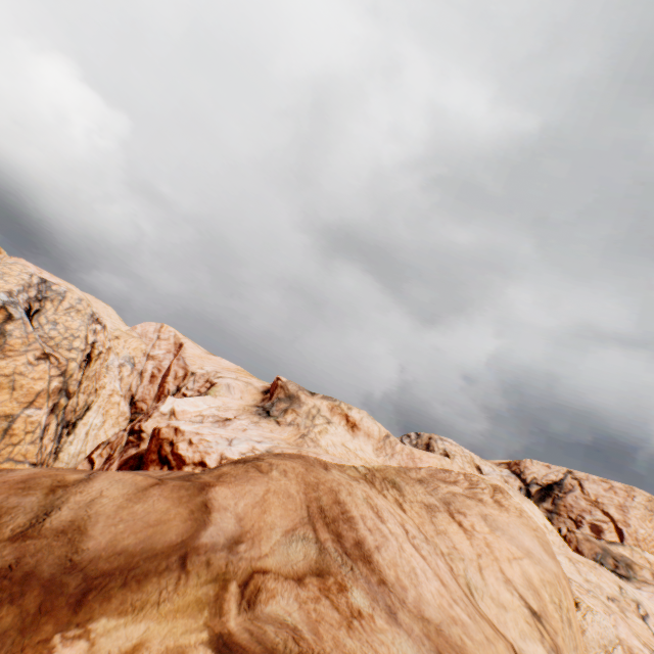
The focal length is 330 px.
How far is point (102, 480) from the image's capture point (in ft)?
16.3

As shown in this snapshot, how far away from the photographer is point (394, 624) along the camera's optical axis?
438 cm

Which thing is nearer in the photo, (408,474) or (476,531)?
(476,531)

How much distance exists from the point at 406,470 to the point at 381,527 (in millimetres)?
5002

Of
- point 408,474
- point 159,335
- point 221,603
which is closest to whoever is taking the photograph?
point 221,603

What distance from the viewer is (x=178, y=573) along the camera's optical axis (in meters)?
3.90

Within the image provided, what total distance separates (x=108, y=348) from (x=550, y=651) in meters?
40.7

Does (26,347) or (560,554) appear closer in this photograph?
(26,347)

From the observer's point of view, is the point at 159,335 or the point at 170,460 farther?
the point at 159,335

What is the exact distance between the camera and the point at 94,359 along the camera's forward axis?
3256 centimetres

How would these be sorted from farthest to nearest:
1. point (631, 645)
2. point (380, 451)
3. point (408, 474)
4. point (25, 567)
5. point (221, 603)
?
point (380, 451) → point (631, 645) → point (408, 474) → point (221, 603) → point (25, 567)

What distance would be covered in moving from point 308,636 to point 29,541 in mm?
3281

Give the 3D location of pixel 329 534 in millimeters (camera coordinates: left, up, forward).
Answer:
(-45, -3696, 5812)

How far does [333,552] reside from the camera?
17.7ft

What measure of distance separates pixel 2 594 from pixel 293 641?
117 inches

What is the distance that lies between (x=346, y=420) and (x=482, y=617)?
33.0m

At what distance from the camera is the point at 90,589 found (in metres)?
3.44

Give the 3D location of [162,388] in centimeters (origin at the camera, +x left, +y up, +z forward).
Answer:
(2052, -773, 4091)

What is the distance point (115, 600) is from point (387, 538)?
15.1 ft

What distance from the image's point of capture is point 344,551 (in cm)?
550

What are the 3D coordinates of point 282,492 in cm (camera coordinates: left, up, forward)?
(84, -310, 614)

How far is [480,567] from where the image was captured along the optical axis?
6.98 m

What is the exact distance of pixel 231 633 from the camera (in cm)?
383
